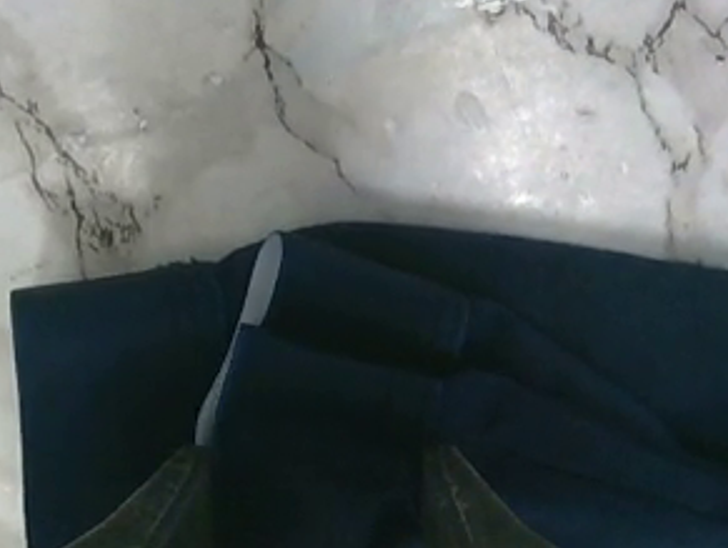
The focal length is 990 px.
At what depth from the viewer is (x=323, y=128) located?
158 millimetres

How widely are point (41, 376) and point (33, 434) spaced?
1.0 cm

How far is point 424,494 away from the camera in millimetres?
154

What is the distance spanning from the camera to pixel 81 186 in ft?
0.52

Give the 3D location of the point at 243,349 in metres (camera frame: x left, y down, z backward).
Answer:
(0.019, 0.012, -0.156)

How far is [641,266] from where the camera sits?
0.17 m

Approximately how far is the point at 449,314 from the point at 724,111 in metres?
0.06

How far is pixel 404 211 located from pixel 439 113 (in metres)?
0.02

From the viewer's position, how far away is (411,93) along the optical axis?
15.7cm

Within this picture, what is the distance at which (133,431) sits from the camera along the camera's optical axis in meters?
0.16

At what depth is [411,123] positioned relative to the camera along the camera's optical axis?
0.16 m

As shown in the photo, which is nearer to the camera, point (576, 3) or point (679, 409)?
point (576, 3)

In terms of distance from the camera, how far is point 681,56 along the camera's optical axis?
158mm

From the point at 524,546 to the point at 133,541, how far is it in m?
0.04

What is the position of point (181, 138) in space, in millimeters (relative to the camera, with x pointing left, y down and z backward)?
(29, -21, -157)

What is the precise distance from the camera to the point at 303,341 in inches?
6.30

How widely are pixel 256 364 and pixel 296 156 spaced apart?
0.111 feet

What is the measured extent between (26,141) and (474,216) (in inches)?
2.88

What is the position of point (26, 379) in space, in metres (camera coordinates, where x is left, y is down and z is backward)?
(0.055, 0.017, -0.158)
